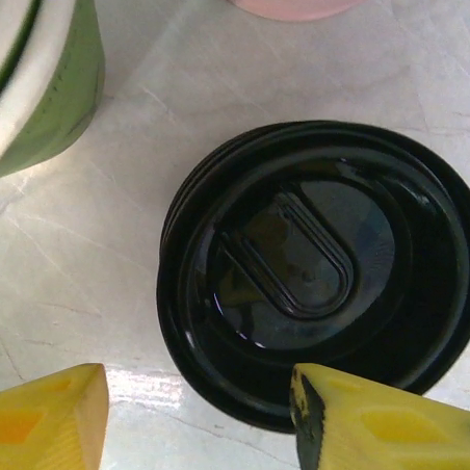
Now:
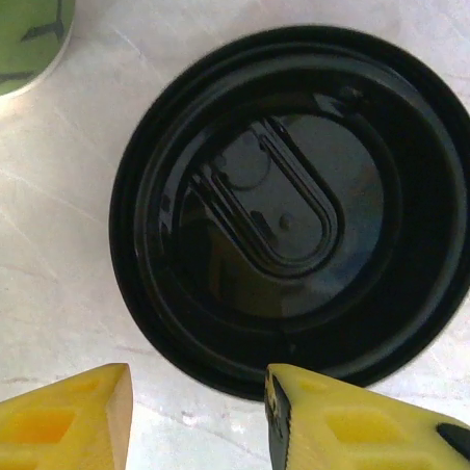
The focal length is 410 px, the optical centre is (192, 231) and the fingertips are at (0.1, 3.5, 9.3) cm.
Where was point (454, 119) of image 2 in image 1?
[454, 185]
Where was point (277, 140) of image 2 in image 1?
[299, 206]
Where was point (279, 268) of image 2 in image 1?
[301, 313]
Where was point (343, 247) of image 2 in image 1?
[359, 294]
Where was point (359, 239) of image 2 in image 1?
[373, 286]
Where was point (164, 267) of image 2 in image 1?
[201, 314]
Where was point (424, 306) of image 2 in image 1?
[436, 343]
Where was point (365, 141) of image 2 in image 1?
[377, 199]
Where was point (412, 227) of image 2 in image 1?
[419, 277]
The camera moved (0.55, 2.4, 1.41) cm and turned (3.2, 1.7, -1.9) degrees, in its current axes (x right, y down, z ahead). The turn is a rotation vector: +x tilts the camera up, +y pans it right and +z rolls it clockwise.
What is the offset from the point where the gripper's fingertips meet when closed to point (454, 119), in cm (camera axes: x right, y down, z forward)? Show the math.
Match in image 1: (454, 185)
Lens distortion: small
With the camera's turn undone = (454, 185) rotated by (-3.2, -1.7, 1.9) degrees = (437, 217)
Disparity in y = 217 - 119 = 98 px
Pixels from centre = 217 - 231 = -14 px
Depth = (focal length * move down - pixels from centre * move ahead) / disparity = (410 * 2.4 - (-14) * 1.41) / 98 = (984 - (-19.74)) / 98 = 1003.74 / 98 = 10.2 cm
Right of the camera = (x - centre x) * depth / focal length = (454 - 192) * 10.2 / 410 = 6.5 cm
Down from the camera = (y - centre y) * depth / focal length = (119 - 231) * 10.2 / 410 = -2.8 cm
Offset = (right, down, depth) - fingertips = (6.5, -2.8, 10.2) - (0.1, 3.5, 9.3) = (6.4, -6.3, 0.9) cm
Between the fingers? no
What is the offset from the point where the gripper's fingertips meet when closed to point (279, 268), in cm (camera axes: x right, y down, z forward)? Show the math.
Match in image 1: (301, 313)
Lens distortion: small
With the camera's turn undone = (301, 313) rotated by (-3.2, -1.7, 1.9) degrees = (286, 340)
Disparity in y = 340 - 268 = 72 px
Pixels from centre = 340 - 231 = 109 px
Depth = (focal length * move down - pixels from centre * move ahead) / disparity = (410 * 2.4 - 109 * 1.41) / 72 = (984 - 153.69) / 72 = 830.31 / 72 = 11.5 cm
Right of the camera = (x - centre x) * depth / focal length = (279 - 192) * 11.5 / 410 = 2.4 cm
Down from the camera = (y - centre y) * depth / focal length = (268 - 231) * 11.5 / 410 = 1.0 cm
Offset = (right, down, depth) - fingertips = (2.4, 1.0, 11.5) - (0.1, 3.5, 9.3) = (2.3, -2.5, 2.2) cm
Between the fingers? no
